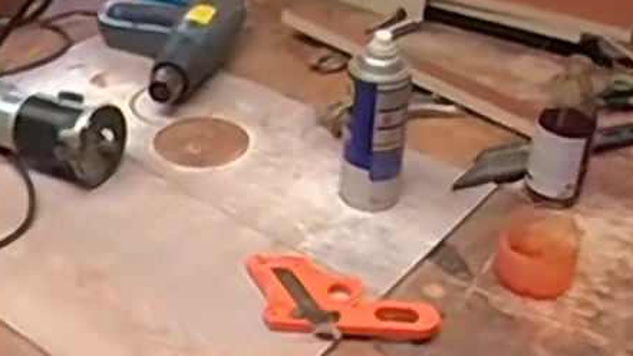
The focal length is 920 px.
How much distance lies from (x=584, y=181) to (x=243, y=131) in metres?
0.398

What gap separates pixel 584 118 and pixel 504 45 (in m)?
0.405

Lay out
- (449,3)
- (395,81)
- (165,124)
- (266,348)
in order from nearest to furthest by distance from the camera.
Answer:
(266,348) → (395,81) → (165,124) → (449,3)

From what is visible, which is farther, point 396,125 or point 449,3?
point 449,3

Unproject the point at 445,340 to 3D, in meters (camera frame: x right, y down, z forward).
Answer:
(0.117, 0.147, 0.840)

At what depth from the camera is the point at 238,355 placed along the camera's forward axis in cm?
79.9

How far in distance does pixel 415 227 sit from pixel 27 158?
426 mm

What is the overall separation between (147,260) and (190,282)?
5.3 centimetres

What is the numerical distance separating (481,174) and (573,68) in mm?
156

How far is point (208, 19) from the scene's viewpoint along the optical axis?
1189mm

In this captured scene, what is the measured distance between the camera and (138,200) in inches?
38.93

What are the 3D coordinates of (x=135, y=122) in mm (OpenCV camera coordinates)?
(-220, -67, 1118)

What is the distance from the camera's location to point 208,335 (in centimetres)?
82.1

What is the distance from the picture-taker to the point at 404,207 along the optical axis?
1.003 meters

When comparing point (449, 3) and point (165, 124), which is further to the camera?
point (449, 3)

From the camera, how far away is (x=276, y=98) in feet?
3.825

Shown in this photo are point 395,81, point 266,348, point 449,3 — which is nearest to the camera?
point 266,348

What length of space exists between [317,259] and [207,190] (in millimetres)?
170

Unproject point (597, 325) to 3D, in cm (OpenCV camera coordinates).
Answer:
(26.3, 13.8, 87.4)

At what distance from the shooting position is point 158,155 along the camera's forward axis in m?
1.054

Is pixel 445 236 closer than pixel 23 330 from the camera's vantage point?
No

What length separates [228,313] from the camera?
33.27 inches

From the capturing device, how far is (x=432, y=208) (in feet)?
3.290
